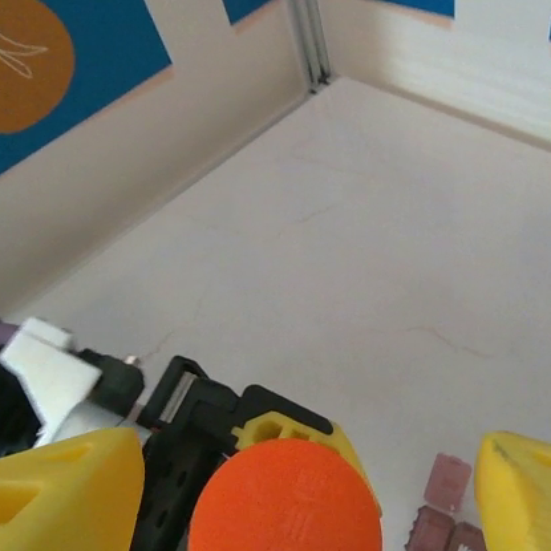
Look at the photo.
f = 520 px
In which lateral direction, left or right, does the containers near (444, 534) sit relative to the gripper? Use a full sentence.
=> The containers lie to the gripper's right.
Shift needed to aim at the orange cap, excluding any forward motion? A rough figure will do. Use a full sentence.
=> Before approaching the orange cap, the arm must first move 1 cm to the left and 4 cm down.
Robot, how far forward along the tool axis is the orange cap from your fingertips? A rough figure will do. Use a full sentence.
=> The approach-axis offset between the TCP and the orange cap is 2 cm.
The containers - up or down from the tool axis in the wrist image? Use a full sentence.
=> In the camera picture, the jaws need to travel toward the containers by going down.
